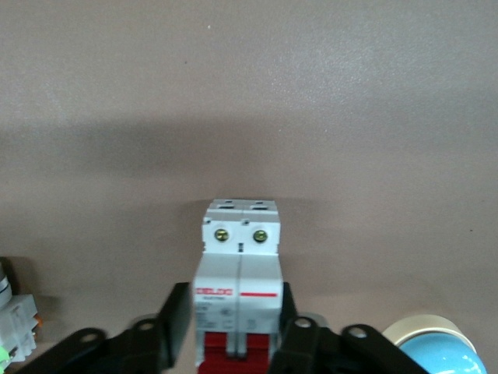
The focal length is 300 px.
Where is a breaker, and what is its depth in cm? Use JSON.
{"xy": [237, 282], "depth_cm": 12.4}
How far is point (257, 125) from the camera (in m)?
0.168
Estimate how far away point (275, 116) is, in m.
0.167
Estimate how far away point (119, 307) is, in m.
0.199
